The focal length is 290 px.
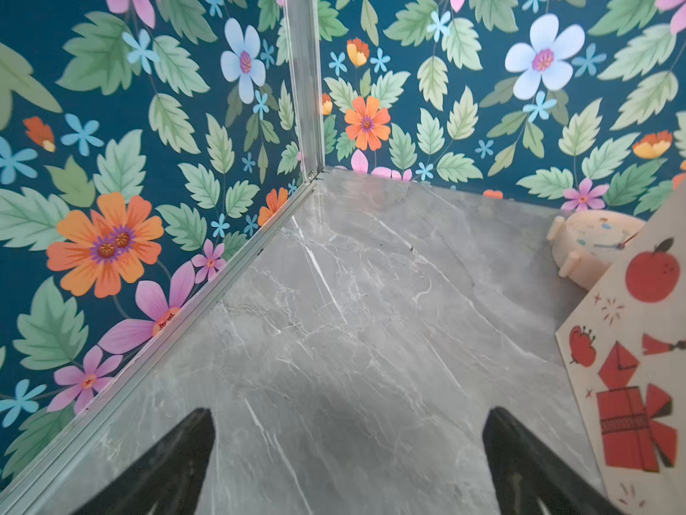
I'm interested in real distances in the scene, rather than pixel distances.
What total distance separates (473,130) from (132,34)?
1.460 feet

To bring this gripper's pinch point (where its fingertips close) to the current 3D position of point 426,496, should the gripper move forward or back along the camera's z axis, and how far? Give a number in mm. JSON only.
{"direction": "forward", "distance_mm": 101}

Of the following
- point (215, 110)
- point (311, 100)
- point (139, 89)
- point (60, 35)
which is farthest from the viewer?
point (311, 100)

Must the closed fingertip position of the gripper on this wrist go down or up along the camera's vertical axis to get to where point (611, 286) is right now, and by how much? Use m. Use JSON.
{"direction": "up", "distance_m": 0.030}

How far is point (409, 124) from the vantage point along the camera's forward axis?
49.3cm

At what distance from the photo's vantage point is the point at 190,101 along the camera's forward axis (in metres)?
0.337

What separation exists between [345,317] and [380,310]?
0.038 m

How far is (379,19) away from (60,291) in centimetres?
49.7

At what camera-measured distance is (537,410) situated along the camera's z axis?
0.762 feet

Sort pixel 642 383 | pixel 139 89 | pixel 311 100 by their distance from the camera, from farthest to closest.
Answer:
pixel 311 100 > pixel 139 89 > pixel 642 383

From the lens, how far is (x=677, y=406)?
0.510ft

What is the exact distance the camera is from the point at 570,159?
0.430m

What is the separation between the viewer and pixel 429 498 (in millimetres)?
194

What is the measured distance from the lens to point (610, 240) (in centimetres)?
33.9

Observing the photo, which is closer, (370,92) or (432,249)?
(432,249)

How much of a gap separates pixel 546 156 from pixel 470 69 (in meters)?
0.172

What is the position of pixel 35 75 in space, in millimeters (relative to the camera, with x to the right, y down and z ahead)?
(-225, -125, 219)

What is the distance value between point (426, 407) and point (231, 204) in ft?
1.178

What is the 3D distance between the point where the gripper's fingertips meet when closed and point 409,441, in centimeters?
15.7

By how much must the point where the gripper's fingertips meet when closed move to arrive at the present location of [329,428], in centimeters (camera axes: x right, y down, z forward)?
(-1.3, 7.5, 13.4)

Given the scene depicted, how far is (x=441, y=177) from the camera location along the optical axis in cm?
52.2

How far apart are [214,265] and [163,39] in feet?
0.822

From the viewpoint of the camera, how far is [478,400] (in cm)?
23.9

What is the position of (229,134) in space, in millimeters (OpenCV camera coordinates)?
(-155, -156, 400)

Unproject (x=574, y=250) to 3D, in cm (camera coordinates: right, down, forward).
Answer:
(26.7, -0.7, 32.2)

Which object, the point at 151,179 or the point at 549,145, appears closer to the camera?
the point at 151,179
